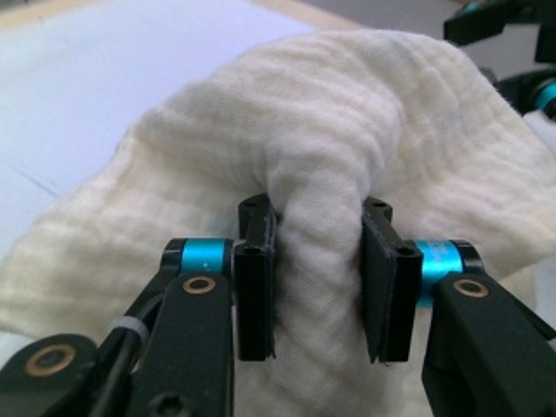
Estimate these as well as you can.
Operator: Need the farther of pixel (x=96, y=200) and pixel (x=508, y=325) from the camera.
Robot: pixel (x=96, y=200)
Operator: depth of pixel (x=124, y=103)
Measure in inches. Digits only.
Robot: 11.1
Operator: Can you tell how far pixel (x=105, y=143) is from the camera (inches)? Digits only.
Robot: 9.9
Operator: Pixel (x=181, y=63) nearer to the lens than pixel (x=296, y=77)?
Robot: no
